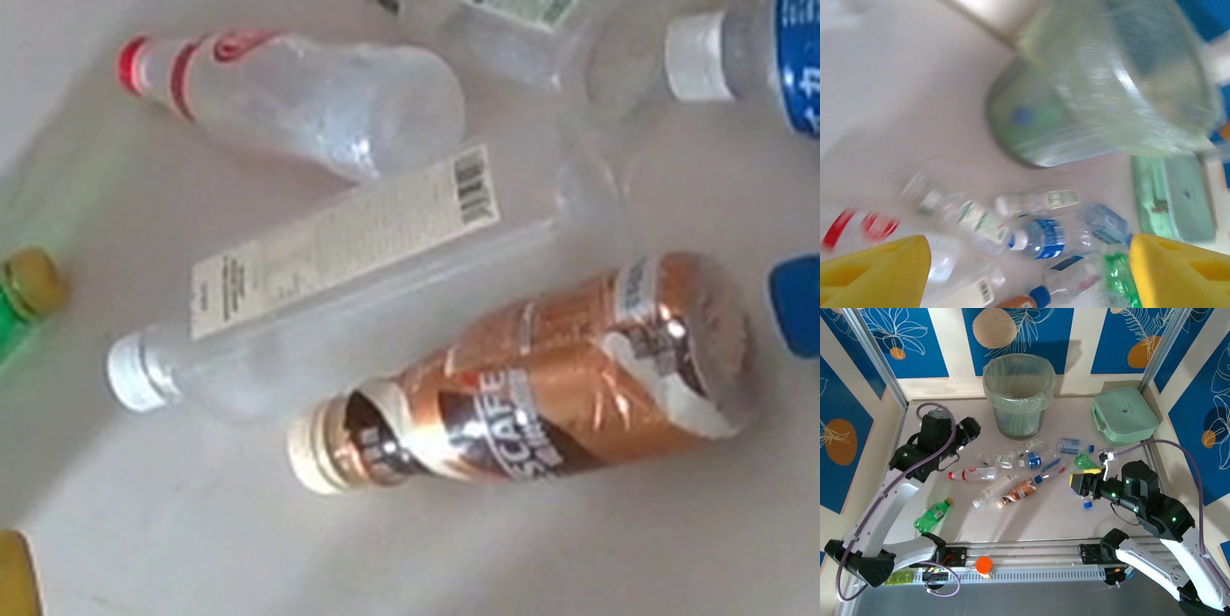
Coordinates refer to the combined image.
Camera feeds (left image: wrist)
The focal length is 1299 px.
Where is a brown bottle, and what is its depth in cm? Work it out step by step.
Location: (534, 377)
Edge pixels: (495, 310), (545, 475)
Span in the image = √((545 − 495)² + (475 − 310)²) = 172 px
Real span ≈ 5.2 cm
Distance = focal length × real span / span in the image = 1299 × 5.2 / 172 = 39.3 cm
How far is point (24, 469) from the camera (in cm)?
55.8
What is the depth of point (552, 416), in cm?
38.8
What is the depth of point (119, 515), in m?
0.518
